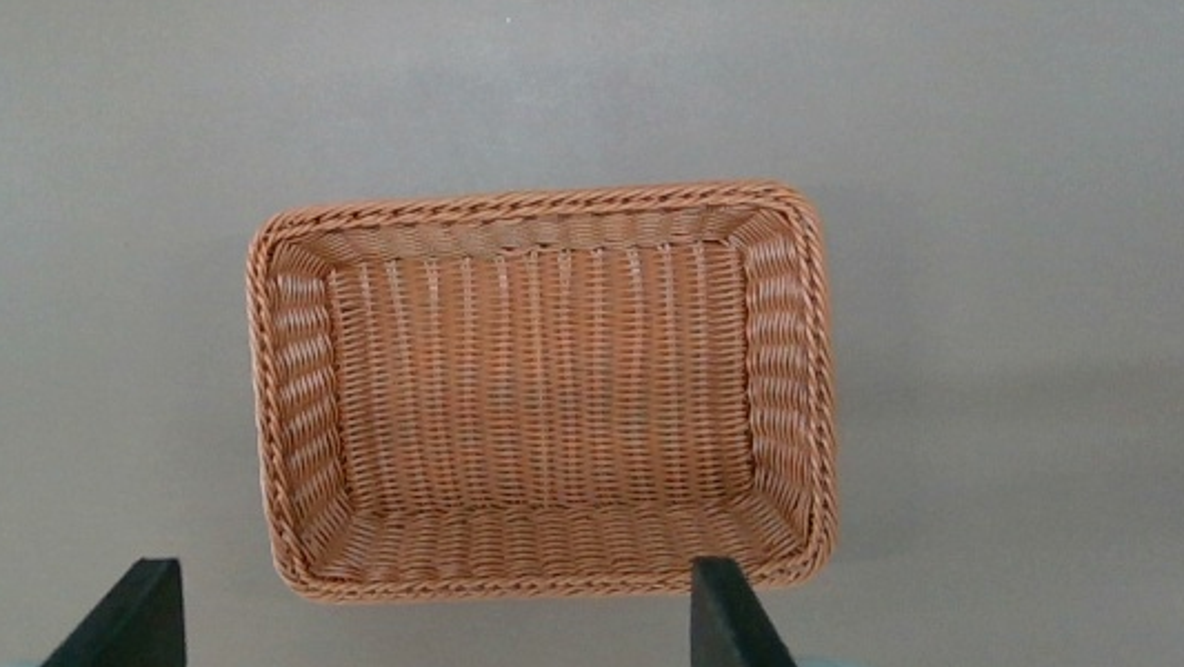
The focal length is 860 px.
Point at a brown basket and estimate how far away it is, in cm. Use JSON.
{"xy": [554, 392], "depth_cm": 57.7}
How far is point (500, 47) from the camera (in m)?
0.572
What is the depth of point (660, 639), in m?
0.585
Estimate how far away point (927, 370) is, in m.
0.566
